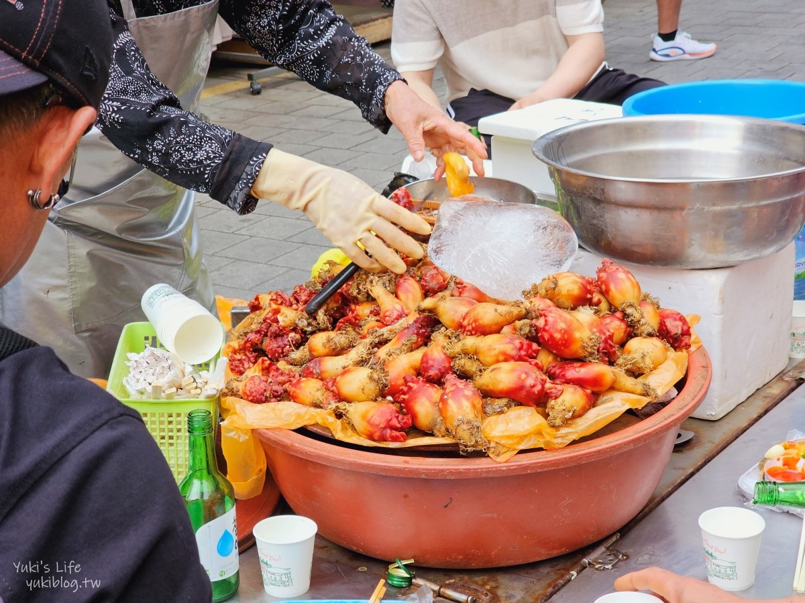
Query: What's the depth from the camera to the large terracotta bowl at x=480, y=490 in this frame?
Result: 1.49 m
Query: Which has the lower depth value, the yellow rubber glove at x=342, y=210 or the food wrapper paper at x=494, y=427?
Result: the food wrapper paper
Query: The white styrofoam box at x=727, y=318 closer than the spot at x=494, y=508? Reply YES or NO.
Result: NO
